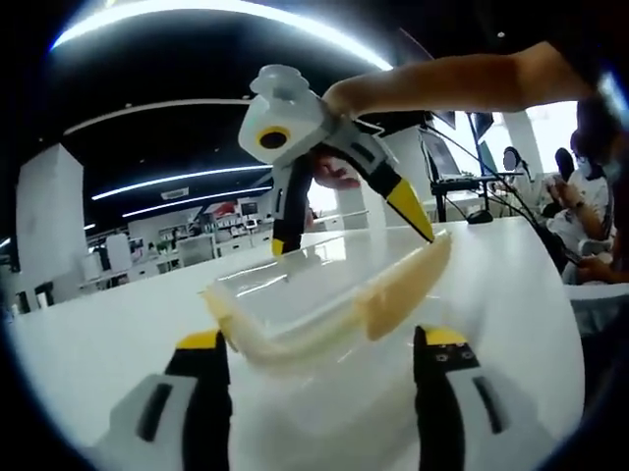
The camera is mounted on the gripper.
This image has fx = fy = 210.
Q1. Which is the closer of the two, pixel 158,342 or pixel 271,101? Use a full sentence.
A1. Between pixel 158,342 and pixel 271,101, the one closer to the camera is pixel 271,101.

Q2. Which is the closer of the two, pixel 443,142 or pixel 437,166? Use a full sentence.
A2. Between pixel 443,142 and pixel 437,166, the one closer to the camera is pixel 437,166.

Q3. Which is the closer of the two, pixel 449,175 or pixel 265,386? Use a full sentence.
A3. Between pixel 449,175 and pixel 265,386, the one closer to the camera is pixel 265,386.

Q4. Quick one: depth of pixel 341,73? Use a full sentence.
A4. From the viewpoint of this photo, pixel 341,73 is 230.1 cm away.

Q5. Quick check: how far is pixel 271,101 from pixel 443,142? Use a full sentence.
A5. The real-world distance between pixel 271,101 and pixel 443,142 is approximately 105.0 cm.

